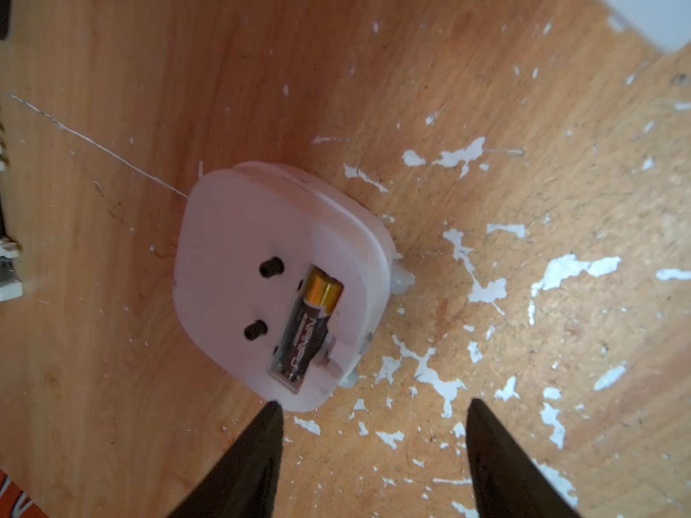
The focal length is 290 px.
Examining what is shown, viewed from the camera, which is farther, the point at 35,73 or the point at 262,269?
the point at 35,73

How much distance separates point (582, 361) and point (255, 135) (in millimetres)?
171

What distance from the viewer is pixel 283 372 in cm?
12.9

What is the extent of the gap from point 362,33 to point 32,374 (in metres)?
0.42

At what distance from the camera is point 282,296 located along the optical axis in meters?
0.12

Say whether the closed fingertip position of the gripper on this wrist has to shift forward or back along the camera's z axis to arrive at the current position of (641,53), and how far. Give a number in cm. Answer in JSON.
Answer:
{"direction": "back", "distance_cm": 1.7}

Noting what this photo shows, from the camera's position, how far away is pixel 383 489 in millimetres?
175

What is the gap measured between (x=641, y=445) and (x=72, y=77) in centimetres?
33.4

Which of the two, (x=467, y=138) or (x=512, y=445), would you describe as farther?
(x=467, y=138)

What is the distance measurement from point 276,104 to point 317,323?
93 millimetres

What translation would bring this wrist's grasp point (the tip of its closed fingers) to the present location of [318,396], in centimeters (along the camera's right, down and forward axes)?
(-2.1, 0.6, 2.9)

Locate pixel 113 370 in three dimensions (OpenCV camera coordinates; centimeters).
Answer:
(-18.5, 8.4, 25.8)

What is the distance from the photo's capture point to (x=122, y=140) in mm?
180

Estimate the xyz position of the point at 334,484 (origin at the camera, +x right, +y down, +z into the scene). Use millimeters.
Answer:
(-6, 135, 192)

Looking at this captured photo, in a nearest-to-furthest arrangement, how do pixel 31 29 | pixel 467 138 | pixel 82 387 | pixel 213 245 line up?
pixel 467 138, pixel 213 245, pixel 31 29, pixel 82 387

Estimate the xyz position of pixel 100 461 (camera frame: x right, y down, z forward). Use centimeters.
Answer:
(-23.9, 18.6, 31.9)

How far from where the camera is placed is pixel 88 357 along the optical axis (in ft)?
0.88

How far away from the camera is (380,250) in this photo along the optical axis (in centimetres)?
11.8

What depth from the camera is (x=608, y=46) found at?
0.269 feet

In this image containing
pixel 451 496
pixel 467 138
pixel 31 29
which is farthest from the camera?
pixel 31 29

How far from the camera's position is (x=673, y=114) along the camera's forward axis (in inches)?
3.14

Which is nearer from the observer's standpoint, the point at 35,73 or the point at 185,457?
the point at 35,73

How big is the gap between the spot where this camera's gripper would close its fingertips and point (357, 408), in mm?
77

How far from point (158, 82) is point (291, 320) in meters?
0.14

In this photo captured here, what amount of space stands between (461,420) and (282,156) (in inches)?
5.86

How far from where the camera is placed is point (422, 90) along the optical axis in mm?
108

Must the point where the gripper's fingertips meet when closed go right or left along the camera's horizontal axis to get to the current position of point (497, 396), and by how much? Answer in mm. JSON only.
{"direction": "right", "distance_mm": 61}
